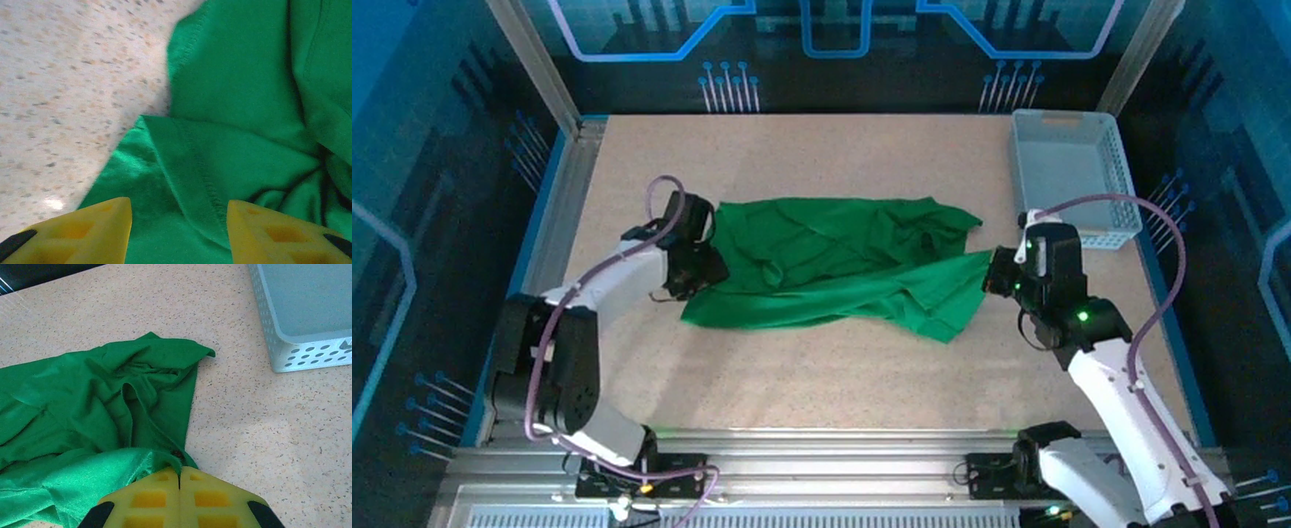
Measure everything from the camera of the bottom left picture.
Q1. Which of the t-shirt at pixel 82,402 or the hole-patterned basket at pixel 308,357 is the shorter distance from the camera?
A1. hole-patterned basket

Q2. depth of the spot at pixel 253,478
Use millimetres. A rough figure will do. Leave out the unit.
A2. 243

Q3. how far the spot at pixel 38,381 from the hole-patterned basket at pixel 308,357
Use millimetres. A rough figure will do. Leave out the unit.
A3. 406

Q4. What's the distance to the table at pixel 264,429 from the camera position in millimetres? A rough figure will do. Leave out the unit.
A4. 262

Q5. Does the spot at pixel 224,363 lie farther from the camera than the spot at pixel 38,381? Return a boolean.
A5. false

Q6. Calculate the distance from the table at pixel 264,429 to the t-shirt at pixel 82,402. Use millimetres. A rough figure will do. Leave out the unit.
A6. 252

